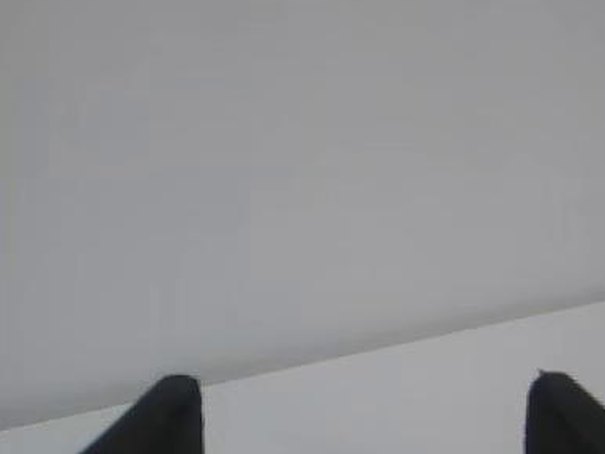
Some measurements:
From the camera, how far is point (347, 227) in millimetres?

approximately 559 millimetres

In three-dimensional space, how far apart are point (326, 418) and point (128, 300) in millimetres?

approximately 153 millimetres

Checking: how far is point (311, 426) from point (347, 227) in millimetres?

approximately 144 millimetres

